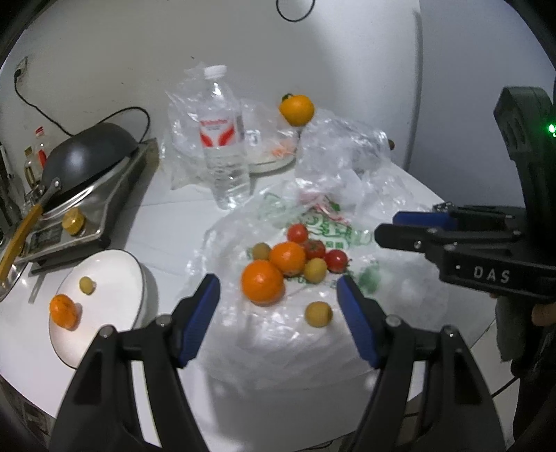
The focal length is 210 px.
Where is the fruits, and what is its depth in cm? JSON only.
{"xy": [288, 264], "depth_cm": 21.7}
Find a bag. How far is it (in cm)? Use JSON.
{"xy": [313, 341], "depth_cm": 17.5}
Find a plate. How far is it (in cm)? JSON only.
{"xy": [115, 278], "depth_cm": 22.3}
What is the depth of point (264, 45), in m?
0.452
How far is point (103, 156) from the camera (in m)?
0.321
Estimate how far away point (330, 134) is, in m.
0.286
